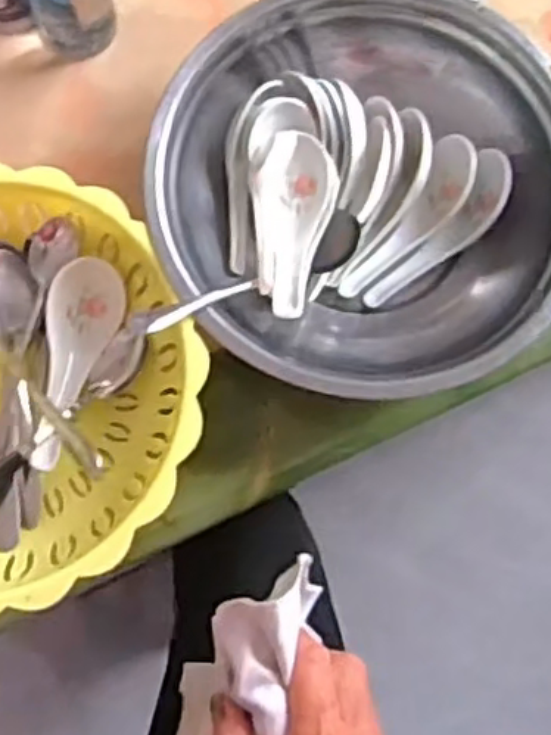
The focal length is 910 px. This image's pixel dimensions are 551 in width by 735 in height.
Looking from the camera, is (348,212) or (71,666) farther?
(71,666)

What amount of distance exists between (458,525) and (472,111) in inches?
24.05

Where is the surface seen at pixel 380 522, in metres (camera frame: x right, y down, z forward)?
(0.122, 0.174, 1.096)

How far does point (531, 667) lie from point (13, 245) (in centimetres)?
83.5

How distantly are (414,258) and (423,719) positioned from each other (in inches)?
29.06

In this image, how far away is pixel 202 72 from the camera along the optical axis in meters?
0.54

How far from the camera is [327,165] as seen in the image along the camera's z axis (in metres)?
0.56

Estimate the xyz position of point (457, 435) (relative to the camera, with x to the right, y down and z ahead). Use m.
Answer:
(0.208, 0.072, 1.067)

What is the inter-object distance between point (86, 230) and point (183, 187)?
6.5cm

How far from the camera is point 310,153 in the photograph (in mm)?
560

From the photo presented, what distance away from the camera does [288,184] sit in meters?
0.56

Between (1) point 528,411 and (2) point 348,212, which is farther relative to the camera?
(1) point 528,411

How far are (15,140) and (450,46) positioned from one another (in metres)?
0.30

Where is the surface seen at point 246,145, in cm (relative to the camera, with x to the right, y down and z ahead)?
(-1.8, -14.0, 55.2)

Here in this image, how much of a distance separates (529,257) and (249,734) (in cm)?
30.8

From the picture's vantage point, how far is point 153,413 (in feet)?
1.80

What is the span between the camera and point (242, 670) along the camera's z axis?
18.41 inches

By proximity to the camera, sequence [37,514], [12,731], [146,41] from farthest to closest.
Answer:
[12,731], [146,41], [37,514]

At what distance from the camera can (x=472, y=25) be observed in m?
0.54

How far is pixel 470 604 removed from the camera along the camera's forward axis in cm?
109.5

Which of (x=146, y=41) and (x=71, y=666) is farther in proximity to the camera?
(x=71, y=666)

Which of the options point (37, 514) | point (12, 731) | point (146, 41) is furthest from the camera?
point (12, 731)

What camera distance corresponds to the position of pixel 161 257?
1.687 feet
